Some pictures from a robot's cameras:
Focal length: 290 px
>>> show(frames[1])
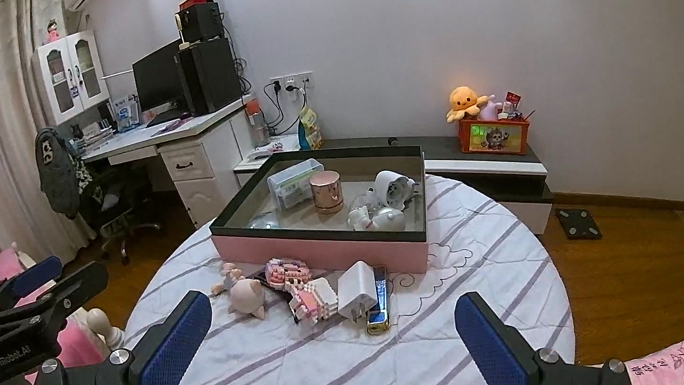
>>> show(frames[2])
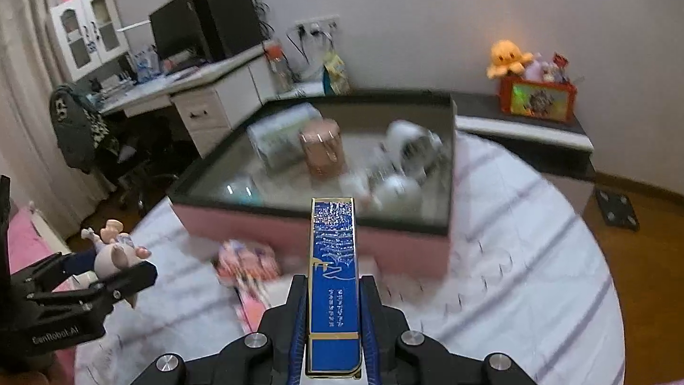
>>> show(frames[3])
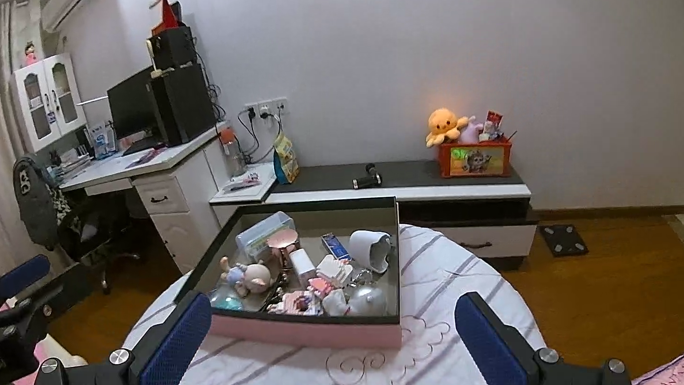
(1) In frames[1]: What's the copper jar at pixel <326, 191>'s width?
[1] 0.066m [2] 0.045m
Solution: [2]
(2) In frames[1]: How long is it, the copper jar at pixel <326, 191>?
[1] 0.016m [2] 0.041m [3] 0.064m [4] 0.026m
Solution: [3]
